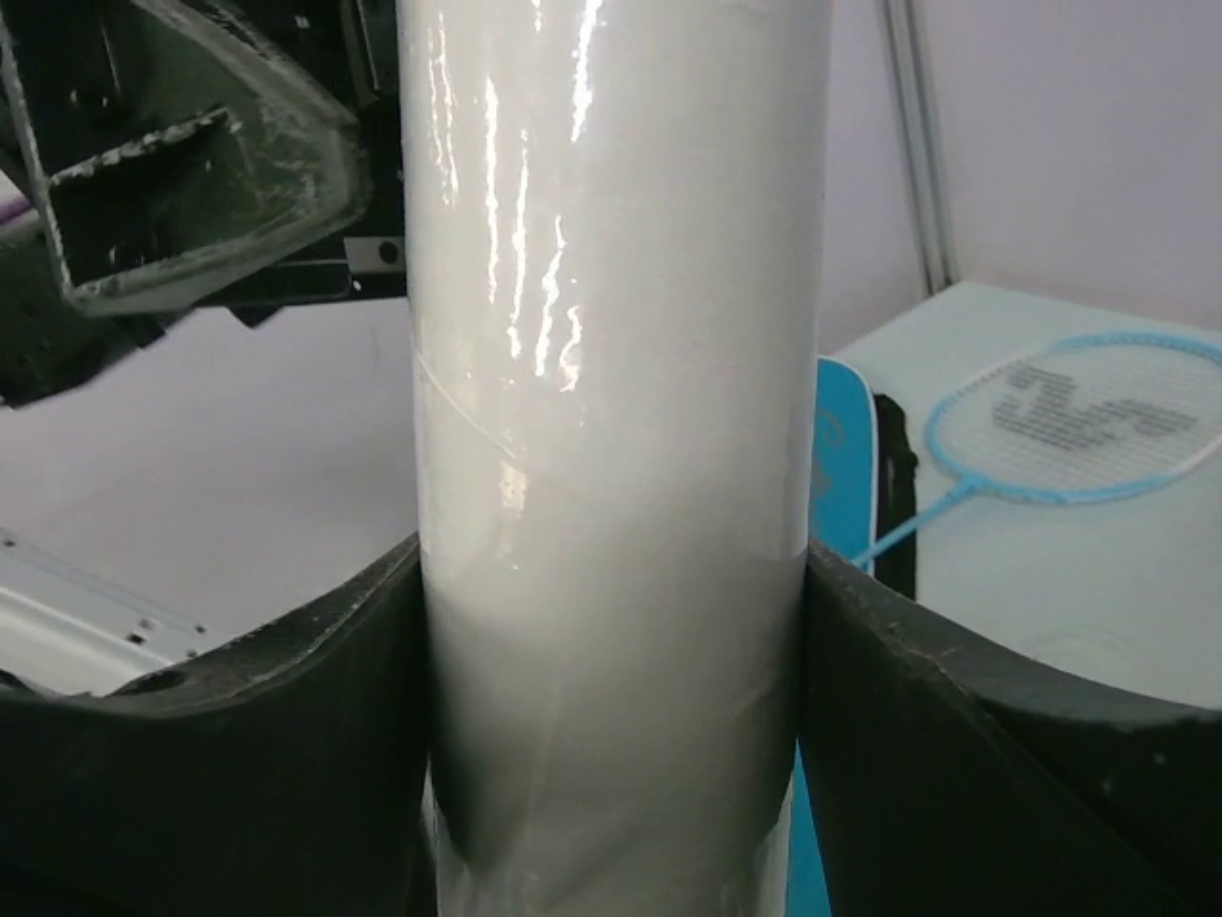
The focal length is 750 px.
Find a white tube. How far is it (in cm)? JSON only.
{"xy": [617, 153], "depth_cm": 8.8}
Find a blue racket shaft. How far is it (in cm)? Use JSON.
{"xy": [965, 488], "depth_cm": 55.9}
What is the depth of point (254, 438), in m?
0.679
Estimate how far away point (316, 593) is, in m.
0.758
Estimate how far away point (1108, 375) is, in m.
0.610
